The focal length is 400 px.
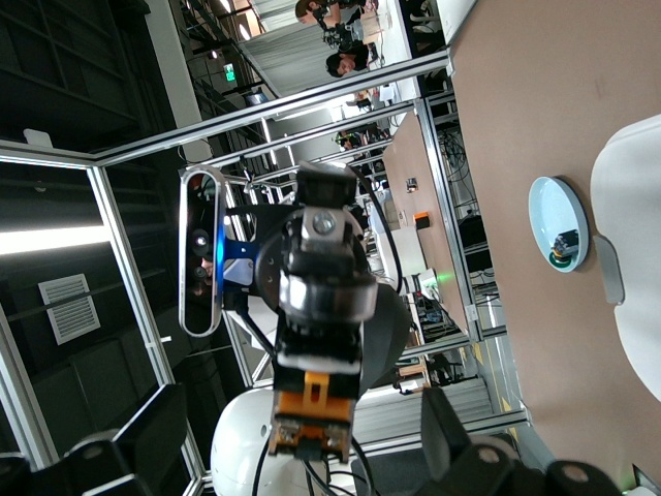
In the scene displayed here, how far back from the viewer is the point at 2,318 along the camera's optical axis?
0.83m

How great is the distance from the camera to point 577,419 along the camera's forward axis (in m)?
0.90

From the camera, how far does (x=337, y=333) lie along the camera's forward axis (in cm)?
20.9

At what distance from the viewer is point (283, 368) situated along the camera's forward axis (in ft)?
0.70

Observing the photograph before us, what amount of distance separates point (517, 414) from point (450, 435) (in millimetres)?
1432

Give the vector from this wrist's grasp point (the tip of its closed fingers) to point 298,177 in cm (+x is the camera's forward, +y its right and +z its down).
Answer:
(5.5, -0.8, -9.9)

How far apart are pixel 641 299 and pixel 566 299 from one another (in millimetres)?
535

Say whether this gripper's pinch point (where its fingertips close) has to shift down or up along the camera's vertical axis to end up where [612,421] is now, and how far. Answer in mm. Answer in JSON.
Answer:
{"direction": "down", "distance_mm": 261}

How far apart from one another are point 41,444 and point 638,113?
1206mm

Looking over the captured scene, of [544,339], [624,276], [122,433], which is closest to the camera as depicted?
[122,433]

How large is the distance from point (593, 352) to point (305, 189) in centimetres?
77.4

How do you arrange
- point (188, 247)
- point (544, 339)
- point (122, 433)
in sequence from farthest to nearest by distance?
point (544, 339) → point (188, 247) → point (122, 433)

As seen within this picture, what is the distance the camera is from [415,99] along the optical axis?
1.86 metres

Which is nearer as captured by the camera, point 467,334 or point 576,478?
point 576,478

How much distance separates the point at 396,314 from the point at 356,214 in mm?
132

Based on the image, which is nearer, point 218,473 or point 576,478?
point 576,478

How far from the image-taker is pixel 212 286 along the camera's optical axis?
0.908 feet

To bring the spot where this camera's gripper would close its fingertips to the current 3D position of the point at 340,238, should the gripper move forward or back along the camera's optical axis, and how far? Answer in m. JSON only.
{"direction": "forward", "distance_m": 0.043}

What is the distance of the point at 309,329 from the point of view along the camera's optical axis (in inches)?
8.22

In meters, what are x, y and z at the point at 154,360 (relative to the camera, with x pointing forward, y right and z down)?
(1.352, -0.608, 0.375)

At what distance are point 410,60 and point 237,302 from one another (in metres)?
1.12

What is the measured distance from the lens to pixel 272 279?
274mm

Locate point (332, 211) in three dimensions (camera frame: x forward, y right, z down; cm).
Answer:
(21.4, -0.1, -2.0)

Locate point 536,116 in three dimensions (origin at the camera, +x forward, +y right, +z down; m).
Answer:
(0.748, 0.383, -0.252)

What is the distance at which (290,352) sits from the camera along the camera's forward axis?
207 mm

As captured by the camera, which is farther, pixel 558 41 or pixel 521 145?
pixel 521 145

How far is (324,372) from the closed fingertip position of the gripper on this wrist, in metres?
0.05
